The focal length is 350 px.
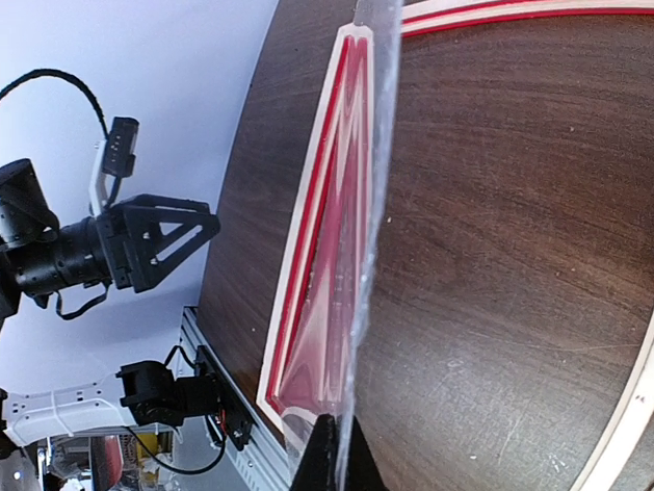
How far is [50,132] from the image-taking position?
16.26 inches

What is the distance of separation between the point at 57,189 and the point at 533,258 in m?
0.623

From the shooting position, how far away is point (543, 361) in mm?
176

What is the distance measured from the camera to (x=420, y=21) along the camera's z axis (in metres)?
0.260

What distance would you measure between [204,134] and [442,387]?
528 millimetres

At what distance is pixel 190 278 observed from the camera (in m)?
0.633

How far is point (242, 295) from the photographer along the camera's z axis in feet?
1.537

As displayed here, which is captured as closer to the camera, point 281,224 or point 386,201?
point 386,201

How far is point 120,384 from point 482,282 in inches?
17.86

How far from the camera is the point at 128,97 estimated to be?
0.469m

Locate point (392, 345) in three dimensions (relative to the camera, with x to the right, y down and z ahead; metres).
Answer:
(0.052, 0.079, 0.268)

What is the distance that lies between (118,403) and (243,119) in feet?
1.498

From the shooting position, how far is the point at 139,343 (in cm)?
61.6

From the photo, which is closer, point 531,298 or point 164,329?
point 531,298

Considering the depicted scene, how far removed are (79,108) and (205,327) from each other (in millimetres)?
419

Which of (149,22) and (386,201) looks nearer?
(386,201)

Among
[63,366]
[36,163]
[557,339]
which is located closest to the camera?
[557,339]

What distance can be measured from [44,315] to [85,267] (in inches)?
15.88

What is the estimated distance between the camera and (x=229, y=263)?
51.0 cm

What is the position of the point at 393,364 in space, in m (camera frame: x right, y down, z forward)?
(0.052, 0.094, 0.264)

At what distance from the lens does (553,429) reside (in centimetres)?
16.2

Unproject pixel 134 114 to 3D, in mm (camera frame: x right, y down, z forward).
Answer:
(-310, -209, 484)

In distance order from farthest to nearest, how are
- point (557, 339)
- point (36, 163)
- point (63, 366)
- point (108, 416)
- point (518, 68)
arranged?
point (63, 366) > point (36, 163) > point (108, 416) > point (518, 68) > point (557, 339)
